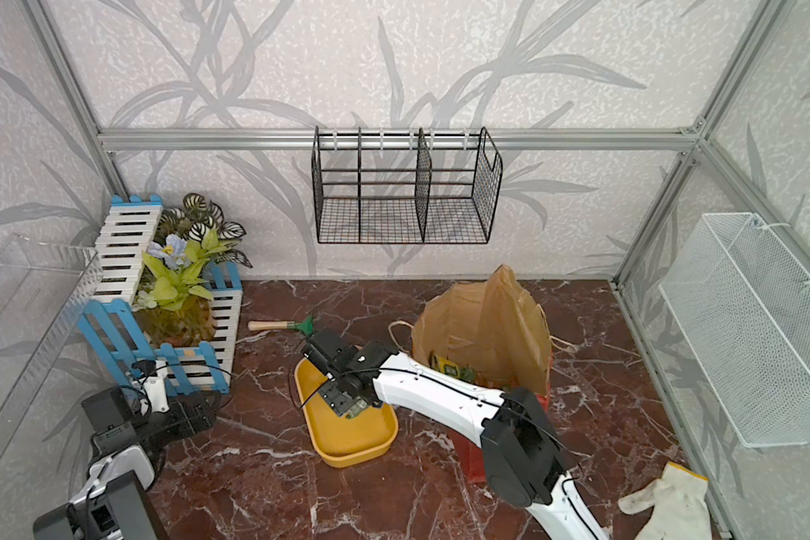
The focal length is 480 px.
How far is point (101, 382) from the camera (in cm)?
101.6
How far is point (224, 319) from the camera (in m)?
1.149
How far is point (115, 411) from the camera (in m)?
0.698
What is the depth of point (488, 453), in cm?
56.6
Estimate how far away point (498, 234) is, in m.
1.183
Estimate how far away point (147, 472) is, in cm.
63.8
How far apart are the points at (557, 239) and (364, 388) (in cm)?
75.3
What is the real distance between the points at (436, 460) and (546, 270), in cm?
62.7
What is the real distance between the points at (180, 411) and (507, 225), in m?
0.833
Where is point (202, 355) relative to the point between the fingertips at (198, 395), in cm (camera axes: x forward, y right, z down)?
2.1, 0.0, -7.2
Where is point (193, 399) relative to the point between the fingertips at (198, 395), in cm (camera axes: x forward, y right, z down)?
-9.0, 2.3, -0.7
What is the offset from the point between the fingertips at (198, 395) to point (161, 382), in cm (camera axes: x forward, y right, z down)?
-9.0, -3.0, -3.5
